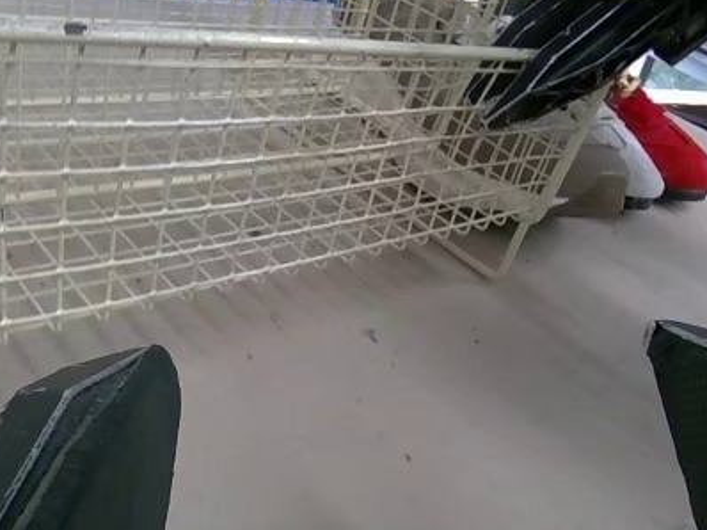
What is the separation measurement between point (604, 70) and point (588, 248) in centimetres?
16.7

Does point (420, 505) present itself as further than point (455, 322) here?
No

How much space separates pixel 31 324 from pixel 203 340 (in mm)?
53

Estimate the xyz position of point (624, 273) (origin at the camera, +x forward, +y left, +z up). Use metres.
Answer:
(0.376, -0.144, -0.004)

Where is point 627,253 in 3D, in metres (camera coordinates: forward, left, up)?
(0.400, -0.155, 0.006)

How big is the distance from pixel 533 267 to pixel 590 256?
0.172ft

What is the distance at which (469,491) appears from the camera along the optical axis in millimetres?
205

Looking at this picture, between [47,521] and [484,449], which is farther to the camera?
[484,449]

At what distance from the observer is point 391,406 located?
227 mm

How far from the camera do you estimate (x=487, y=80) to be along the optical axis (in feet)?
0.798

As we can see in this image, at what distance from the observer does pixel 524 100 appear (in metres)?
0.244

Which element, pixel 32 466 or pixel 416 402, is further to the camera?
pixel 416 402

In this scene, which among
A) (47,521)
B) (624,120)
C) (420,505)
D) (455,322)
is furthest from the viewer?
(624,120)

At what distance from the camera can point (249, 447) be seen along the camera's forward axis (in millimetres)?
193

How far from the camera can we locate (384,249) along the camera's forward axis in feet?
1.037

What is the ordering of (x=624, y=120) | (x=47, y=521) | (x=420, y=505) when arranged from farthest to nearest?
(x=624, y=120) > (x=420, y=505) > (x=47, y=521)

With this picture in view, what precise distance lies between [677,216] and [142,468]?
0.474 meters

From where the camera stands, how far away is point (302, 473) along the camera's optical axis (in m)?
0.191

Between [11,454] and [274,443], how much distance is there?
0.457 feet

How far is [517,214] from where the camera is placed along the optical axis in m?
0.321

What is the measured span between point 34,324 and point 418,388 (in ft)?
0.402

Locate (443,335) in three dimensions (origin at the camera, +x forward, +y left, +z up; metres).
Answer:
(0.272, -0.035, -0.027)

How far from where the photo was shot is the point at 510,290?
1.047 ft
